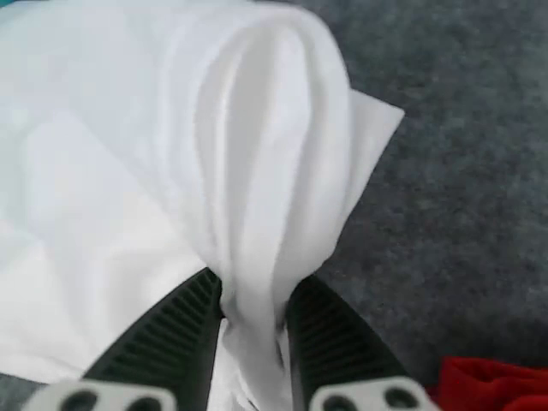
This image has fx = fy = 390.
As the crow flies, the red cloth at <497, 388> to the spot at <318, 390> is 117 mm.
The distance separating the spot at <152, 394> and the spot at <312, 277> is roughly 62 mm.
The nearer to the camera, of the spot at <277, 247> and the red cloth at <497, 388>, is the spot at <277, 247>.
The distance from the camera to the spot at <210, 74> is 134 mm.
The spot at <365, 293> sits 195 mm from the camera.
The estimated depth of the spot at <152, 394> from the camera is 72 mm.
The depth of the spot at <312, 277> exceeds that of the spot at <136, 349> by 37 mm.
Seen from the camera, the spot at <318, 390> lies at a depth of 80 mm.
